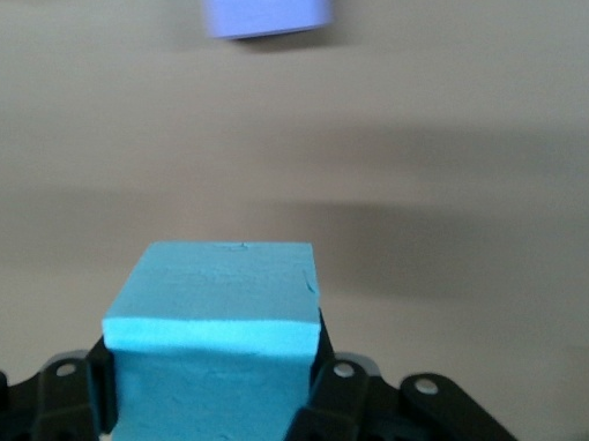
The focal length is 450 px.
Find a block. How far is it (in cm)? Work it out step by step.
Position in the image: (210, 326)
Endpoints: (105, 341), (318, 341)
Apparent size = 318 - 105 = 213 px
True size ≈ 6.0 cm
Distance from the camera = focal length * true size / apparent size = 450 * 6.0 / 213 = 12.7 cm
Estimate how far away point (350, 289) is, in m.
0.347
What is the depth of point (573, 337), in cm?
33.4
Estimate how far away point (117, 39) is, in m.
0.323
